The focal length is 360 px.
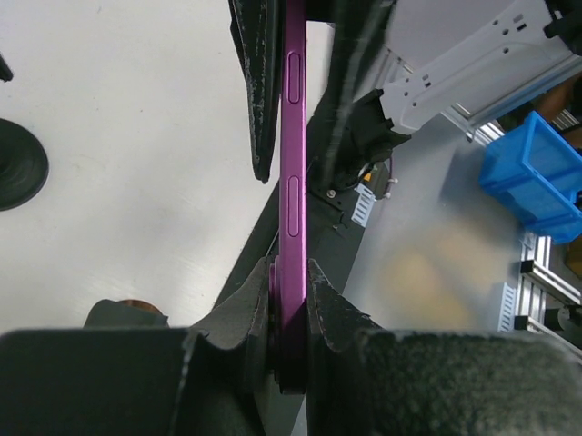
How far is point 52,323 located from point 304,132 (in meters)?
0.405

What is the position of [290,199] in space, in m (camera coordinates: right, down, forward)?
(-0.001, -0.008, 0.113)

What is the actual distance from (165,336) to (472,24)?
0.803m

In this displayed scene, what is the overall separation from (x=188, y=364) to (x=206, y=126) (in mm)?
534

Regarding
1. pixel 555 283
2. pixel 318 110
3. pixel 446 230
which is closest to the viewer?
pixel 318 110

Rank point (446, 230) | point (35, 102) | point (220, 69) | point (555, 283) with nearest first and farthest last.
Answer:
1. point (35, 102)
2. point (220, 69)
3. point (446, 230)
4. point (555, 283)

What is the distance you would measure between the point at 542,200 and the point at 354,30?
74.9 cm

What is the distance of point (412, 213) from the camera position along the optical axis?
2.158 ft

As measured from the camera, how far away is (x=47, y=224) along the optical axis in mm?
409

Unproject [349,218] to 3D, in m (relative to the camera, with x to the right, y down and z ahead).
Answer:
(0.093, -0.009, 0.589)

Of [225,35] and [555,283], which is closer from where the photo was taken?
[225,35]

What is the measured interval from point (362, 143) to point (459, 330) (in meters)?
0.388

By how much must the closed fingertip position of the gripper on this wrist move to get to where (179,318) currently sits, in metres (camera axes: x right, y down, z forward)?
(-0.141, 0.101, 0.296)

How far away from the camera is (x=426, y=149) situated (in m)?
0.719

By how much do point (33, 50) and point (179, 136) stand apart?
0.671 ft

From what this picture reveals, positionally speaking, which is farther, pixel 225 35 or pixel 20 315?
pixel 225 35

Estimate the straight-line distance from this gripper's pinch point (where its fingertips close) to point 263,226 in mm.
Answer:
380

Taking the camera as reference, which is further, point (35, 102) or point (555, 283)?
point (555, 283)

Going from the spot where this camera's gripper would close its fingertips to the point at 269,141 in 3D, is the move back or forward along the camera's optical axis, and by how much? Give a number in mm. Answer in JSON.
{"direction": "back", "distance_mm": 26}

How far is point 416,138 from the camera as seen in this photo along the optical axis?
717 millimetres

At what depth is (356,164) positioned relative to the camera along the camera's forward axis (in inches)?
22.45

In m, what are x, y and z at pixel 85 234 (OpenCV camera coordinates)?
(-0.249, 0.013, 0.423)

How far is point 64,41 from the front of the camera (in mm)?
472

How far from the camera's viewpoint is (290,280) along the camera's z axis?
107 mm

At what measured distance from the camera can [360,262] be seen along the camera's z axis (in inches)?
22.96

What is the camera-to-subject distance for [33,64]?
447 millimetres

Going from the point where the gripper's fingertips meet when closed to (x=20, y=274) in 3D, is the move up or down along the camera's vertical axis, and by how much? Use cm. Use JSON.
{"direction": "down", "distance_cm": 3.9}
